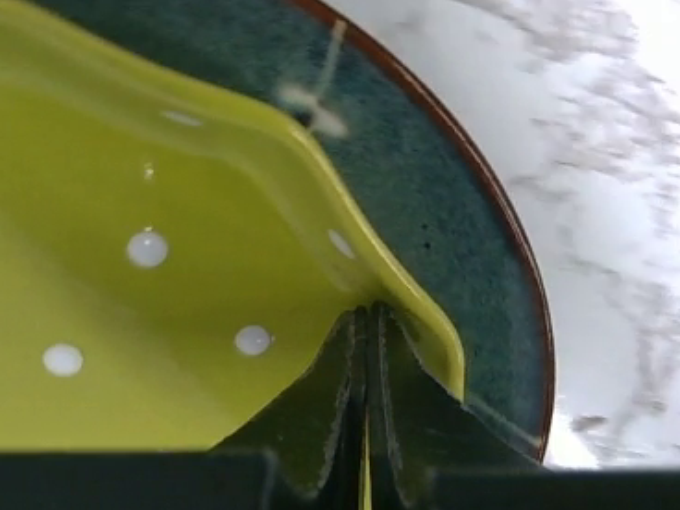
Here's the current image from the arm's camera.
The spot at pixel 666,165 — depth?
Maybe 16.3 centimetres.
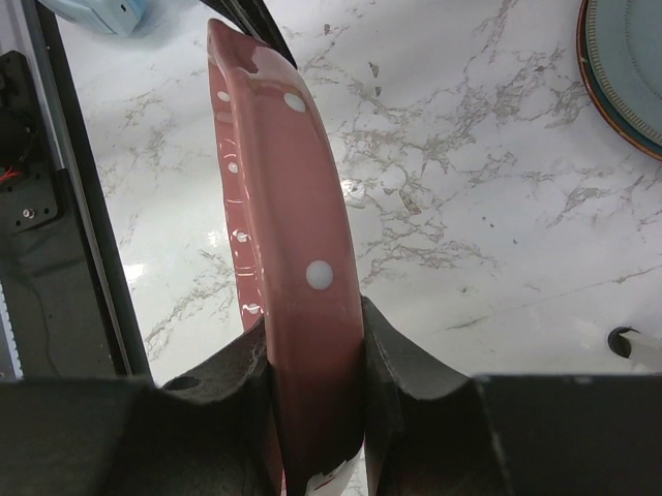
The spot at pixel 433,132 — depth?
Maybe 35.3 centimetres.
